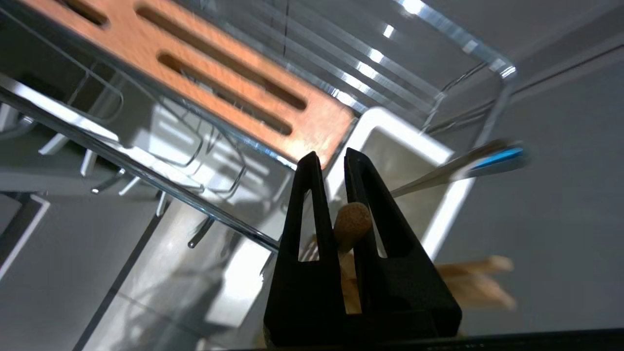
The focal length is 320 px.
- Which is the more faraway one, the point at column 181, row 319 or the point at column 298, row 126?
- The point at column 181, row 319
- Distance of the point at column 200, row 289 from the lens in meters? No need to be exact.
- 0.73m
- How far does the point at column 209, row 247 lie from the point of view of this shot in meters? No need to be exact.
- 0.73m
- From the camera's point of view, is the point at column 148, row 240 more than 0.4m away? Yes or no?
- Yes
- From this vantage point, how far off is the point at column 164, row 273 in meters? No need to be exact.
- 0.73m
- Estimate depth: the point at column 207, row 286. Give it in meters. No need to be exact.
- 0.73m
